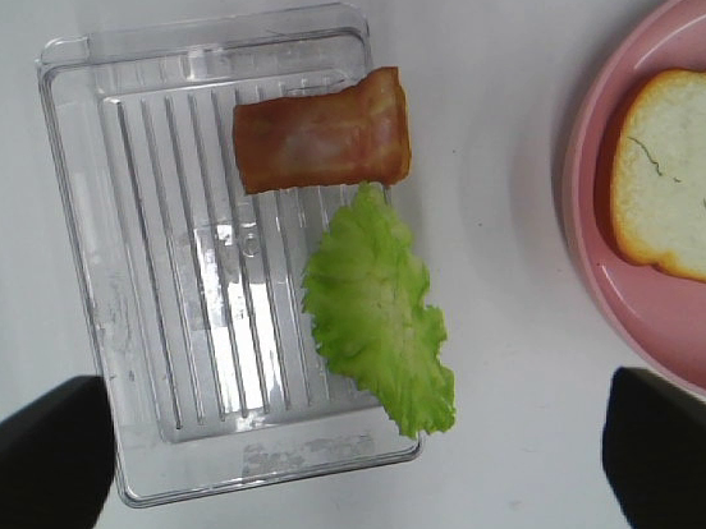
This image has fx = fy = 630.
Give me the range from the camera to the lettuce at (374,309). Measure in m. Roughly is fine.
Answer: 0.30 meters
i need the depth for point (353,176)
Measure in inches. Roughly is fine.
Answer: 12 inches
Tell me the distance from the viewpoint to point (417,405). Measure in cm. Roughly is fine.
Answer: 26 centimeters
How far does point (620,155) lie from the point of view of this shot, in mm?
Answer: 297 millimeters
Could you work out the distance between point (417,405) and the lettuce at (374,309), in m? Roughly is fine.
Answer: 0.05 meters
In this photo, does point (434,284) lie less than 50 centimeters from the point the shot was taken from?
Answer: yes
